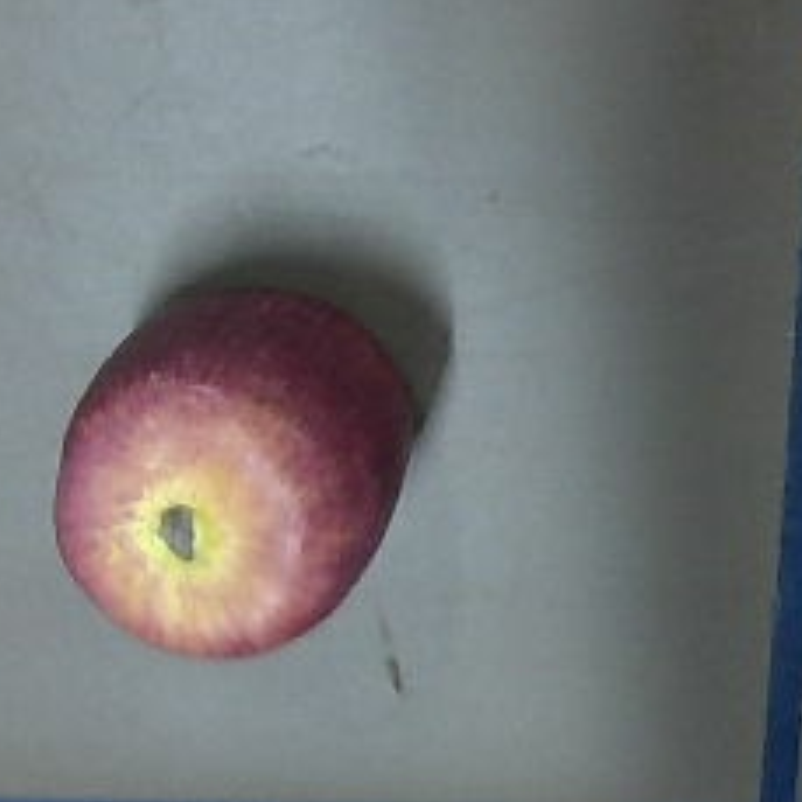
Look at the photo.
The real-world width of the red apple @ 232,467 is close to 6.8 centimetres.
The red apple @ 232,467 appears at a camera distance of 33.5 centimetres.
